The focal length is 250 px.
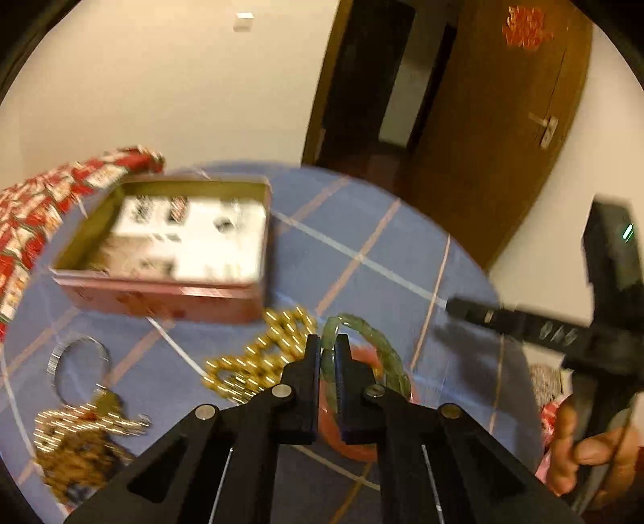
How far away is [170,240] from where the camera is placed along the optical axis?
0.729ft

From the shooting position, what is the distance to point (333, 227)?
0.953ft

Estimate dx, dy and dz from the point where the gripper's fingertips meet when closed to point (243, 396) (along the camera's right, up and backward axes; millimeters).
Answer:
(-51, -41, -9)

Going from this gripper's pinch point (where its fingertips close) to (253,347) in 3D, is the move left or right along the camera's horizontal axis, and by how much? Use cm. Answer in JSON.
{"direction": "left", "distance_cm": 4.9}

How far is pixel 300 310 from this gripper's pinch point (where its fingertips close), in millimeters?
67

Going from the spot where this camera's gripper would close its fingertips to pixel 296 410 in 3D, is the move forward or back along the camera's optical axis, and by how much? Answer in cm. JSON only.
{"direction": "back", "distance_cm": 5.8}

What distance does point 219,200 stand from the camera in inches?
10.20

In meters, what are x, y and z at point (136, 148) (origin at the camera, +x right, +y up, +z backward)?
(-0.481, 0.330, -0.431)

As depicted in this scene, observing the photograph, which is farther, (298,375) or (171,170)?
(171,170)

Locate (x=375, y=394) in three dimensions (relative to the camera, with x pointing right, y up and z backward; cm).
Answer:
(1.8, -4.0, -7.8)

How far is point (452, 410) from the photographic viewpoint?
6.5cm

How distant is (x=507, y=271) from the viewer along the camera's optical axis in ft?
3.071

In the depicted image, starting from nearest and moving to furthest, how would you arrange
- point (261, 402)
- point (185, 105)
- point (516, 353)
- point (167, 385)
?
1. point (261, 402)
2. point (167, 385)
3. point (516, 353)
4. point (185, 105)

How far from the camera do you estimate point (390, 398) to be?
0.076m

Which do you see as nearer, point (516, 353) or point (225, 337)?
point (225, 337)

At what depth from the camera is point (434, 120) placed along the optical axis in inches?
50.17

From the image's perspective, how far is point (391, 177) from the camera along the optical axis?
7.333ft

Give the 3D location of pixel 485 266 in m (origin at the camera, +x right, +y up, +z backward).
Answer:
(0.778, 0.054, -1.014)

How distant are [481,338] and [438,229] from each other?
0.586 ft

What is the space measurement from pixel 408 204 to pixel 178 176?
170.4 centimetres

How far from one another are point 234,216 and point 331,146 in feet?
8.561

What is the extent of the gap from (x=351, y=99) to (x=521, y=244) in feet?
8.026

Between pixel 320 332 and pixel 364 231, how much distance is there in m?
0.152

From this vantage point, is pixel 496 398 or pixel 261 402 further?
pixel 496 398

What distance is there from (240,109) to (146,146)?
619 millimetres

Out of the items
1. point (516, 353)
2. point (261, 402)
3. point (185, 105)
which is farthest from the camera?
point (185, 105)

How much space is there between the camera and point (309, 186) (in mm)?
343
